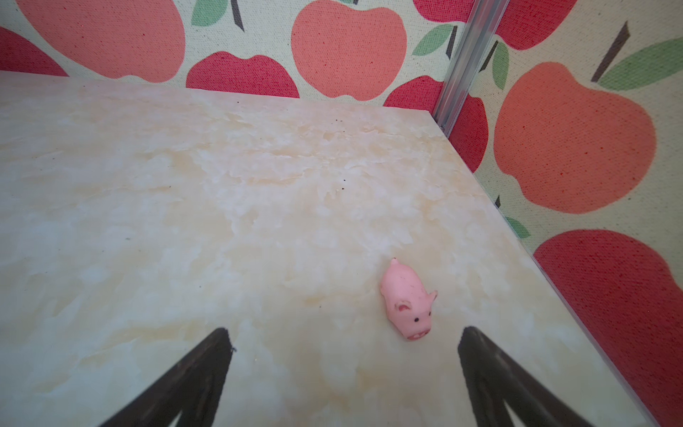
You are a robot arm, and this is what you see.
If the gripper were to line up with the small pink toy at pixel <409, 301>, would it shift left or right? Right
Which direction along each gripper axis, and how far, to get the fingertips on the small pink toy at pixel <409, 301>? Right by 45 mm, down by 40 mm, forward by 53 mm
